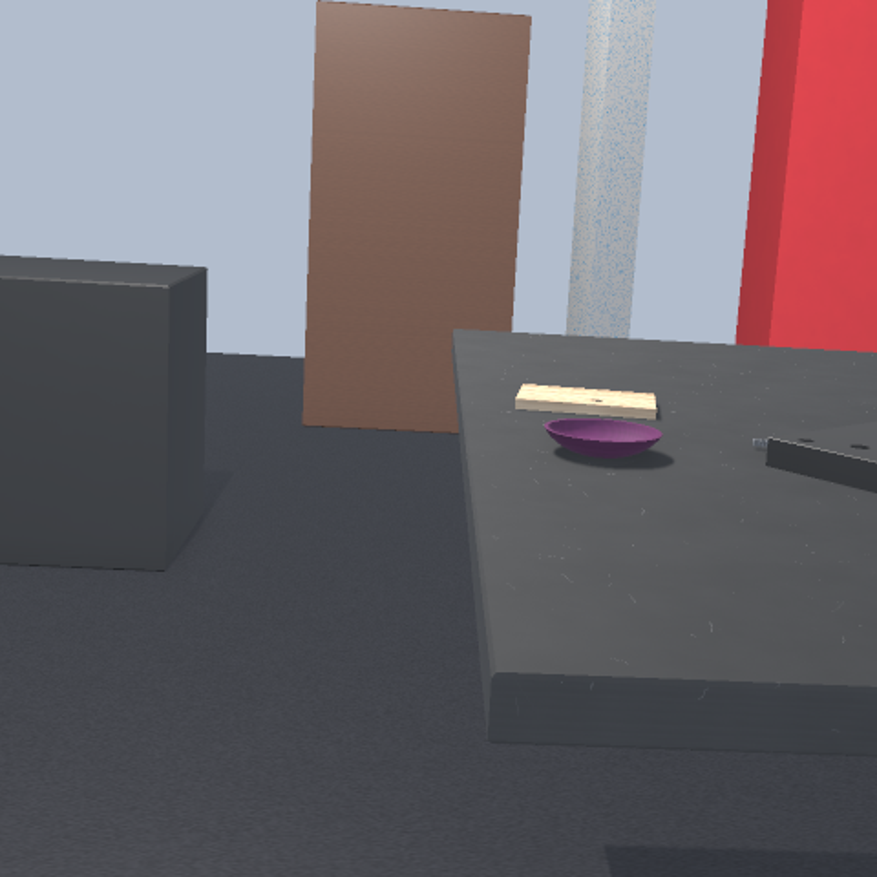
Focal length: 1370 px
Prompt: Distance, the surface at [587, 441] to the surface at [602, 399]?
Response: about 215mm

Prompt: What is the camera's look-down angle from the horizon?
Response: about 12°

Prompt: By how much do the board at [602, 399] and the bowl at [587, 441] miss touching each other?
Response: about 107mm

